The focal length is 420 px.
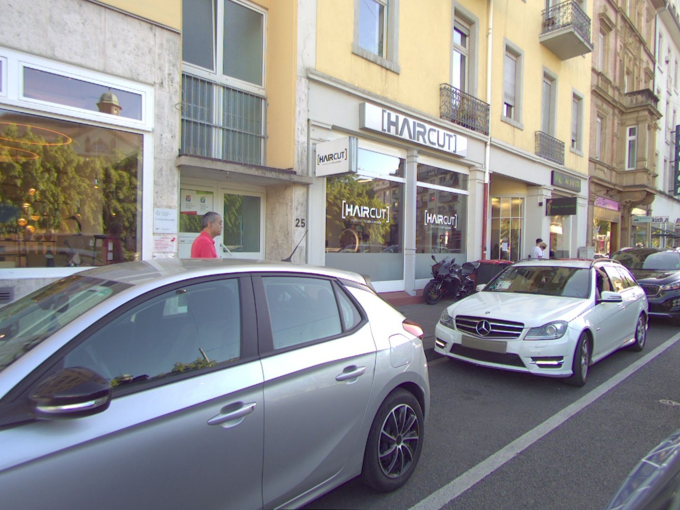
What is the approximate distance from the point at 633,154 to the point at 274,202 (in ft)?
75.5

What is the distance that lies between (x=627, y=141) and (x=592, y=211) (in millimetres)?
5862

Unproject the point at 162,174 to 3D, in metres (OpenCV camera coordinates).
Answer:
(-2.58, -1.12, 5.96)

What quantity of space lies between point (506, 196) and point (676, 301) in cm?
921

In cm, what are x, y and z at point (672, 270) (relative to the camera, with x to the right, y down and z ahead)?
(719, 31, 960)

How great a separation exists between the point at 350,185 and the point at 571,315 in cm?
1171

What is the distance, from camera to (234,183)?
774 centimetres

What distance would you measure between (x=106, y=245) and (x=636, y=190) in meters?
23.9

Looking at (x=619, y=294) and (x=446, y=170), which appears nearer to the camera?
(x=619, y=294)

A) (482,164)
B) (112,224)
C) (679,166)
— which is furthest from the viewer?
(679,166)

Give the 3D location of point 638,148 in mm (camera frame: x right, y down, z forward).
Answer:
(14778, -5110, 21792)

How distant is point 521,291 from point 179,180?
5089 millimetres

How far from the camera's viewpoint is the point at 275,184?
26.4ft

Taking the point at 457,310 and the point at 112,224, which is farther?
the point at 112,224

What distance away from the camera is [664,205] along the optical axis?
28907 mm

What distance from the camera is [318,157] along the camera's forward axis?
311 inches

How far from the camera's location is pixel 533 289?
6082 millimetres

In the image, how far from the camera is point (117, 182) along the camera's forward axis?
7351 mm

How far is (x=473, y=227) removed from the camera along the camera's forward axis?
12.4 meters

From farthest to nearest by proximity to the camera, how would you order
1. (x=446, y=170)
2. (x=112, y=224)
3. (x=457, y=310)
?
(x=446, y=170) → (x=112, y=224) → (x=457, y=310)

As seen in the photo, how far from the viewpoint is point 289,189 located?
7.74 metres

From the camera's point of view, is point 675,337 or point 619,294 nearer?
point 619,294

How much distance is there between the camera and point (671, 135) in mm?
30058
